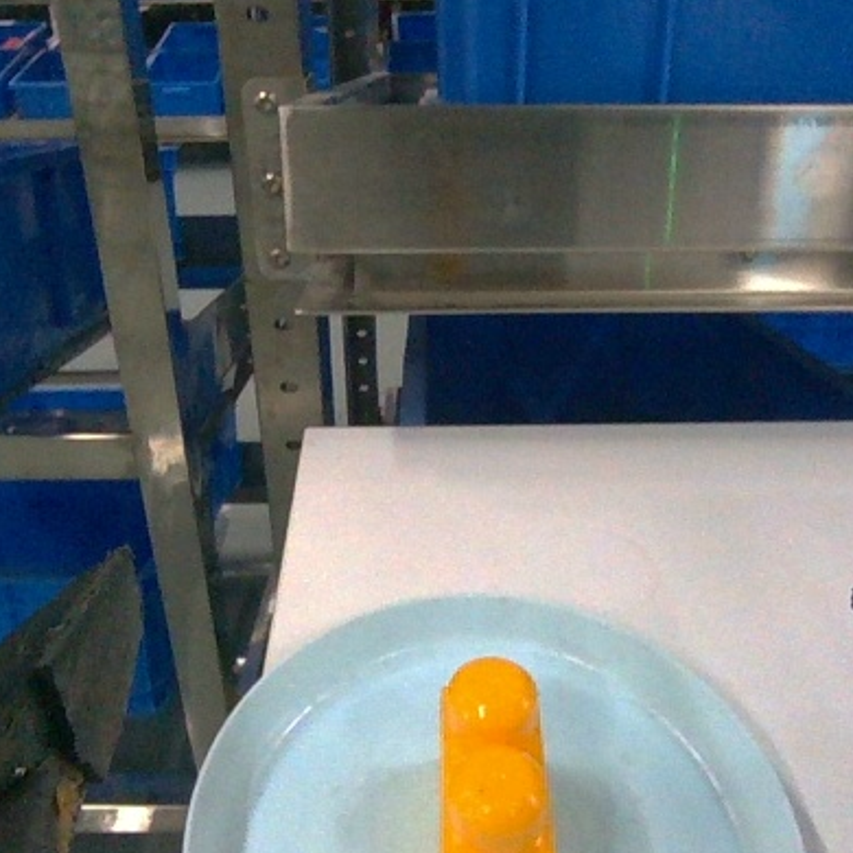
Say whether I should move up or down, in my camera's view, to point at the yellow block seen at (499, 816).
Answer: Move the hand down.
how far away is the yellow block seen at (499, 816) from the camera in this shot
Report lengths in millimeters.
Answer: Roughly 226mm.
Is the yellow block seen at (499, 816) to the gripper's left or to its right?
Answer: Easy: right.
